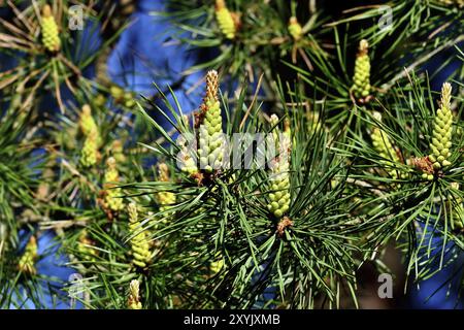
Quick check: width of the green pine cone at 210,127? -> 1.0 centimetres
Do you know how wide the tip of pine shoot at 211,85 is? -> 0.5 centimetres
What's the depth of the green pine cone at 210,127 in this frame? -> 55.4 centimetres
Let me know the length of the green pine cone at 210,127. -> 4.7 centimetres
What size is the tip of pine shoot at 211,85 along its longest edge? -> 1.3 centimetres
